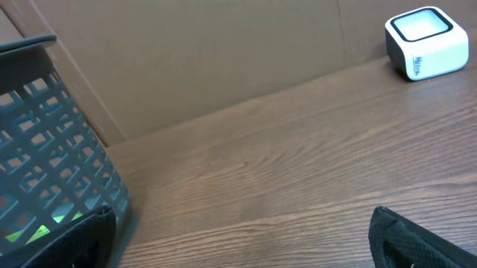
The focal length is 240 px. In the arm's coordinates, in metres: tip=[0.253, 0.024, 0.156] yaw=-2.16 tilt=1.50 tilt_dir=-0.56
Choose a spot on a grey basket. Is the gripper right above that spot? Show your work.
Grey basket: at (60, 179)
Going straight down, the gripper lands: below the picture
Gap right in the picture ≈ -0.221 m
Gap up in the picture ≈ 0.138 m
Picture right, in the arm's axes = (cos(yaw), sin(yaw)) = (cos(-2.16), sin(-2.16)) = (-0.556, -0.831)
Picture up, in the arm's axes = (-sin(yaw), cos(yaw)) = (0.831, -0.556)
Move = gap right * picture right + gap up * picture up = -0.221 * (-0.556, -0.831) + 0.138 * (0.831, -0.556) = (0.238, 0.107) m
Target = tip + move = (0.253, 0.024) + (0.238, 0.107) = (0.491, 0.131) m
Length of the move = sqrt(0.238^2 + 0.107^2) = 0.261 m
Lined up (within 0.02 m)? 0.261 >= 0.02, so no
